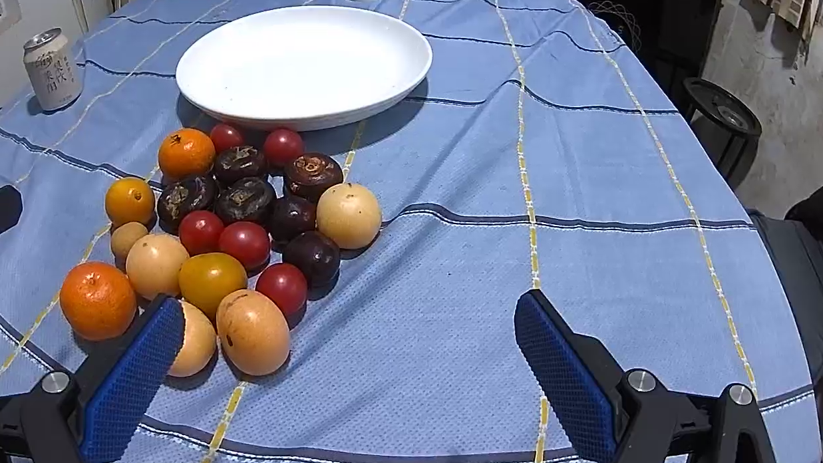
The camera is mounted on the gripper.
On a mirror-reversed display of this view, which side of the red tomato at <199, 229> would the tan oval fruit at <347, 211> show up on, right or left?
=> left
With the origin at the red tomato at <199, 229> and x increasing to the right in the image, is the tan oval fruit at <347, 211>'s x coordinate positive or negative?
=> positive
